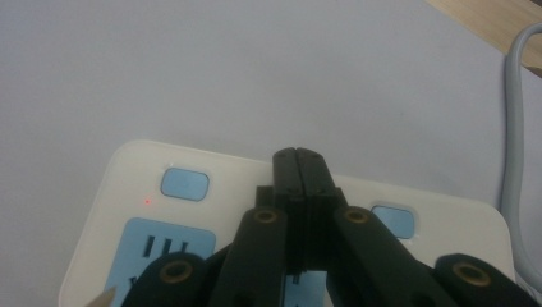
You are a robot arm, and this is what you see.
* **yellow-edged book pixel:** Not in frame.
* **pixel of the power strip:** (211, 224)
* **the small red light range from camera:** 11 cm.
